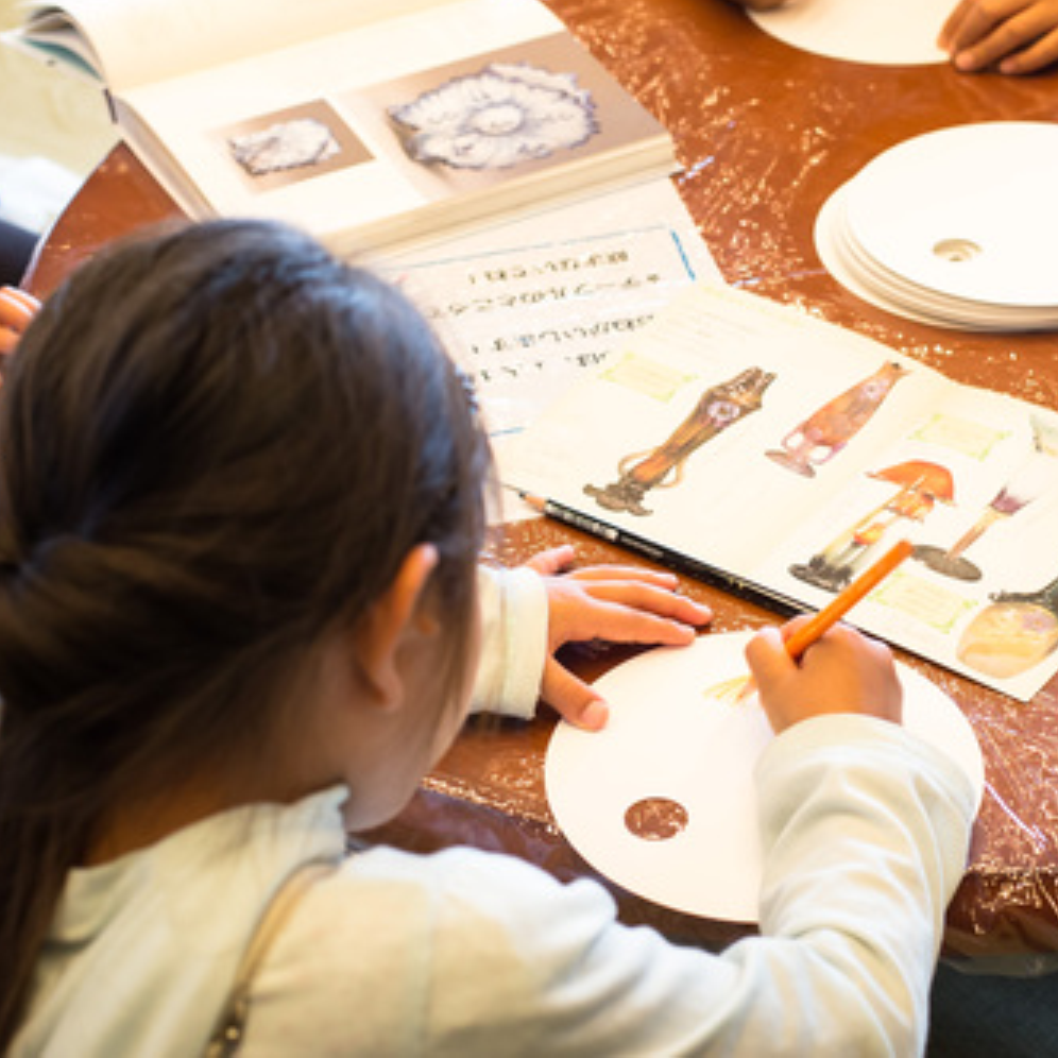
> distance the surface at x=129, y=278 and the white paper plate located at x=696, y=775
A: 30 cm B: 21 cm
A: 30 cm
> Of the two, the surface at x=148, y=552 and the surface at x=661, y=667, which is closest to the camera?
A: the surface at x=661, y=667 B: the surface at x=148, y=552
B: the surface at x=148, y=552
> Which is at a greater distance from the camera, the surface at x=202, y=638 or the white paper plate located at x=696, y=775?
A: the white paper plate located at x=696, y=775 B: the surface at x=202, y=638
A: the white paper plate located at x=696, y=775
> I want to know how far the surface at x=129, y=278 is from the camera.
A: 105 cm B: 223 cm
A: 105 cm
